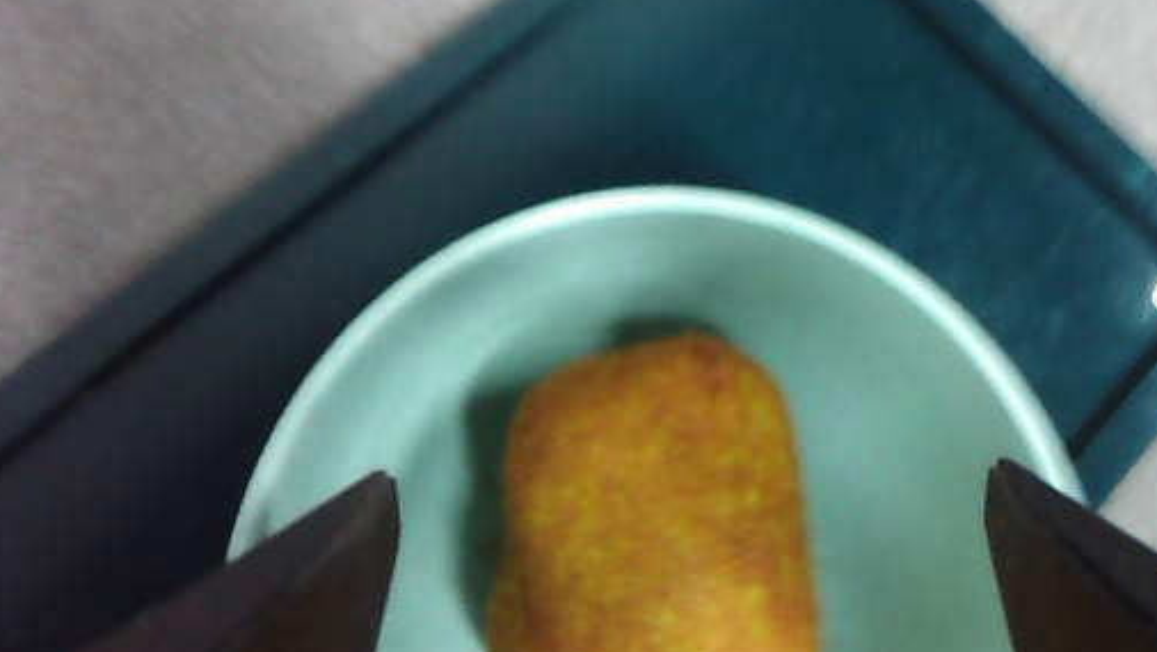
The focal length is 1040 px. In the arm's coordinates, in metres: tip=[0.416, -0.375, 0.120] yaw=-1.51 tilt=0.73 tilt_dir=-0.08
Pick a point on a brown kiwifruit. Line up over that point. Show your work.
Brown kiwifruit: pixel (659, 559)
Going straight down, the gripper lands at: (673, 529)
Gap right in the image: about -0.002 m
Gap up in the image: about -0.004 m
Image right, in the arm's axes = (cos(yaw), sin(yaw)) = (cos(-1.51), sin(-1.51)) = (0.061, -0.998)
Image up, in the arm's axes = (-sin(yaw), cos(yaw)) = (0.998, 0.061)
Move = gap right * image right + gap up * image up = -0.002 * (0.061, -0.998) + (-0.004) * (0.998, 0.061) = (-0.004, 0.002) m
New position = tip + move = (0.416, -0.375) + (-0.004, 0.002) = (0.412, -0.373) m
Length of the move = sqrt((-0.004)^2 + 0.002^2) = 0.004 m
Already lined up (within 0.02 m)? 0.004 < 0.02, so yes
